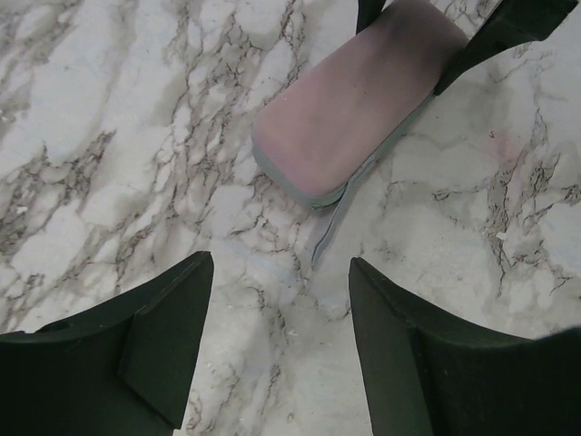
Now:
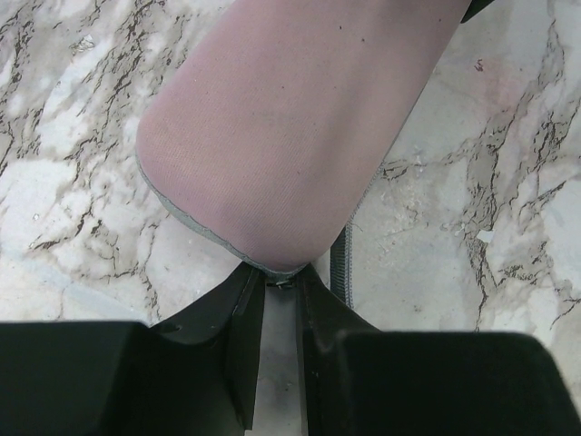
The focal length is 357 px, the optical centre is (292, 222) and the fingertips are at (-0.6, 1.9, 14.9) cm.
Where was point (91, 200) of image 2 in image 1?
[262, 208]
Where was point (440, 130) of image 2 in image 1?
[469, 172]
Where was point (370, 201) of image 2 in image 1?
[427, 212]
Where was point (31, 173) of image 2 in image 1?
[229, 192]
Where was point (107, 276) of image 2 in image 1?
[271, 251]
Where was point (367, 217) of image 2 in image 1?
[425, 221]
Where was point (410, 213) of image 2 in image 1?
[452, 220]
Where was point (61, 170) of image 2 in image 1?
[245, 191]
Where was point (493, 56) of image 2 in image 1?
[500, 129]
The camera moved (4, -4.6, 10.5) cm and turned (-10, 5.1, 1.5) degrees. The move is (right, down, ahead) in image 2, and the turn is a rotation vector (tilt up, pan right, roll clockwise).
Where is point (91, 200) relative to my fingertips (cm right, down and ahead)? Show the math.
Same point in image 1: (262, 208)
Lens distortion: small
Corrected for the turn = (262, 208) rotated by (10, -5.1, -1.5) degrees = (227, 145)
Shift in x = 227 - 91 = 136 px
Pixels from centre = 227 - 292 = -65 px
Depth = (focal length × move right - pixels from centre × move ahead) / shift = (357 × 4 - (-65) × 10.5) / 136 = (1428 - (-682.5)) / 136 = 2110.5 / 136 = 15.5 cm
Right of the camera ≈ -8.9 cm
Down from the camera ≈ -1.0 cm
From the fingertips = (right, down, depth) - fingertips = (-8.9, -1.0, 15.5) - (-0.6, 1.9, 14.9) = (-8.3, -2.9, 0.6) cm
Between the fingers? no
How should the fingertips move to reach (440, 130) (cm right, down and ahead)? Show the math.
Same point in image 1: (469, 172)
Lens distortion: small
Corrected for the turn = (469, 172) rotated by (10, -5.1, -1.5) degrees = (435, 105)
Shift in y = 105 - 130 = -25 px
Pixels from centre = 105 - 222 = -117 px
Depth = (focal length × move down - pixels from centre × move ahead) / shift = (357 × (-4.6) - (-117) × 10.5) / (-25) = (-1642.2 - (-1228.5)) / (-25) = -413.7 / (-25) = 16.5 cm
Right of the camera = (x - centre x) × depth / focal length = (440 - 292) × 16.5 / 357 = 6.8 cm
Down from the camera = (y - centre y) × depth / focal length = (130 - 222) × 16.5 / 357 = -4.3 cm
From the fingertips = (right, down, depth) - fingertips = (6.8, -4.3, 16.5) - (-0.6, 1.9, 14.9) = (7.4, -6.2, 1.6) cm
Between the fingers? no
